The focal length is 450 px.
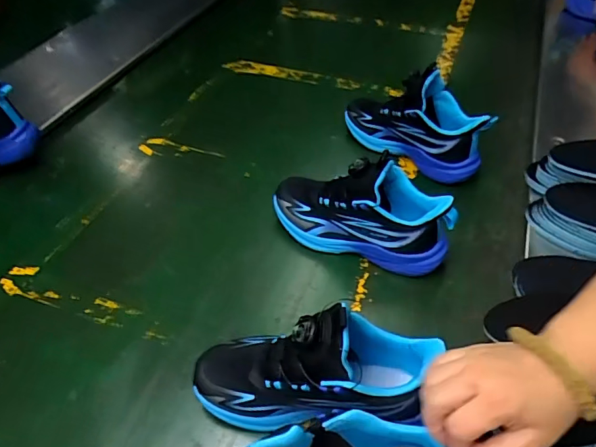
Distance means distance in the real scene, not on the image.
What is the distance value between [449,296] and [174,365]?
1.091 feet

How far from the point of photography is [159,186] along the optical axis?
2.256ft

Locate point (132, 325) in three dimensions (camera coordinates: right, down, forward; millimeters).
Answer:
(-193, 119, 525)

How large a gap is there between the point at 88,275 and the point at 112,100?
0.434 metres

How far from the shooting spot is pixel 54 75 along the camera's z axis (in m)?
0.984

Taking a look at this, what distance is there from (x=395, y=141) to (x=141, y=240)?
1.327ft

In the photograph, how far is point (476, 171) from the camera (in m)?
0.659

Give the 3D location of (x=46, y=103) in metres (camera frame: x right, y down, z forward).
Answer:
(-0.564, -0.269, 1.012)

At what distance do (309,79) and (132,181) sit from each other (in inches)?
16.06

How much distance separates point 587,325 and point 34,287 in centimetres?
58.9

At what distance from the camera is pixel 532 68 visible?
1.378m

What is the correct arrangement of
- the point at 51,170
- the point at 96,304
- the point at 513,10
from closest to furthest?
the point at 96,304
the point at 51,170
the point at 513,10

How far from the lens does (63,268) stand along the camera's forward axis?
58.8 cm

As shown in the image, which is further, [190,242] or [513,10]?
[513,10]

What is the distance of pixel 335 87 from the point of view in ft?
2.881

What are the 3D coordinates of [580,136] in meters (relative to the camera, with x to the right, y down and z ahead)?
(0.771, -0.238, 1.233)

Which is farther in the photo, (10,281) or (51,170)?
(51,170)

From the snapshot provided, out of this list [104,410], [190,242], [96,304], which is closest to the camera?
[104,410]

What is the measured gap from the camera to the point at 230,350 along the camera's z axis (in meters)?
0.451

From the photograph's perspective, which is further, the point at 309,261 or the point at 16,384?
the point at 309,261

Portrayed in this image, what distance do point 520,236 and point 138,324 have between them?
50.1cm

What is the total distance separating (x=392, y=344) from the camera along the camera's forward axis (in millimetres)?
419

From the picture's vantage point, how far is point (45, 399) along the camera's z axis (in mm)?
471
